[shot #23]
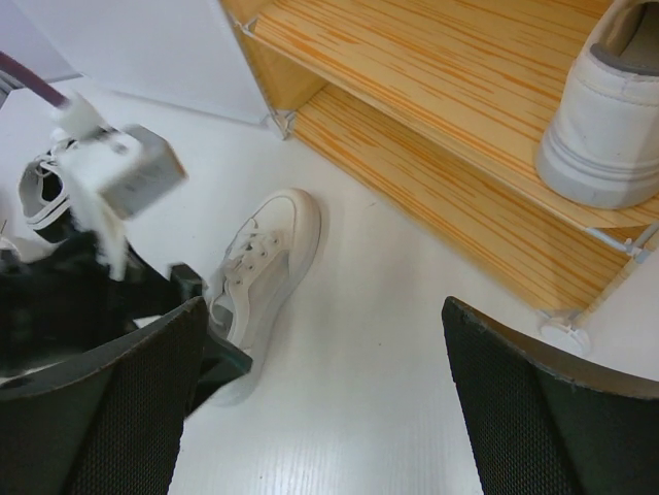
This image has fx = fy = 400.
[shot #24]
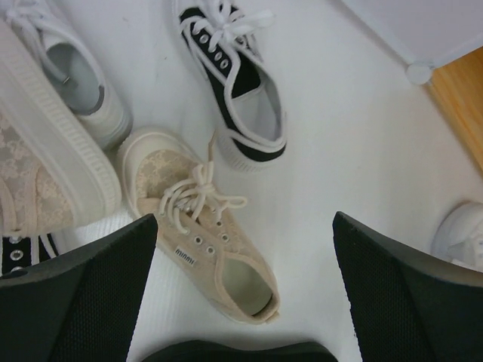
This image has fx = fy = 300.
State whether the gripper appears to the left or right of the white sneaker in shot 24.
right
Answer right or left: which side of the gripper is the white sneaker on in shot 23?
right
